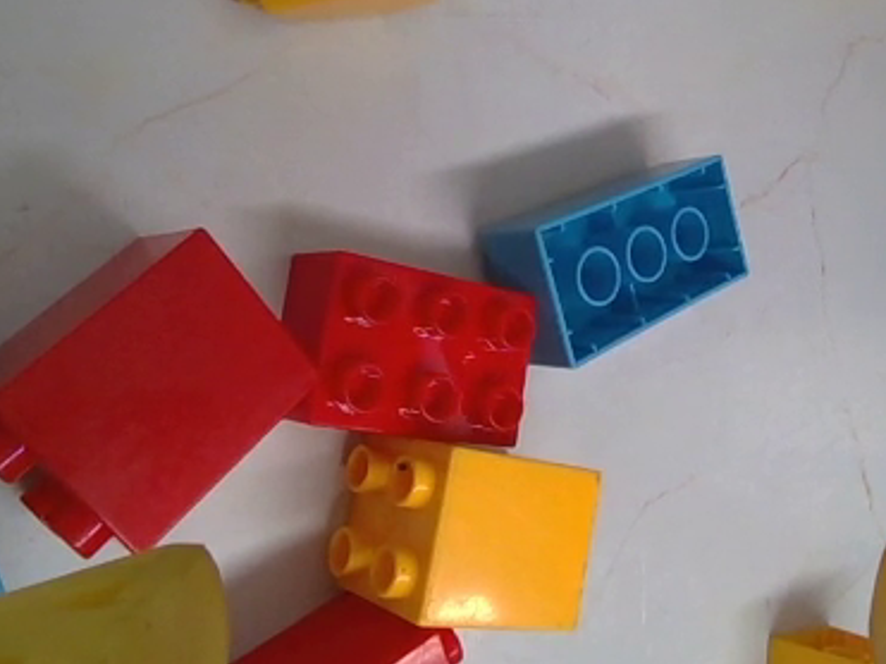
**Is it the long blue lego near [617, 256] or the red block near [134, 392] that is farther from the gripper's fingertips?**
long blue lego

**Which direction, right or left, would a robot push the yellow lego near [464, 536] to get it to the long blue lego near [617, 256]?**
right

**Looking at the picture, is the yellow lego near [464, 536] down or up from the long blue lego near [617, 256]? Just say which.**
down

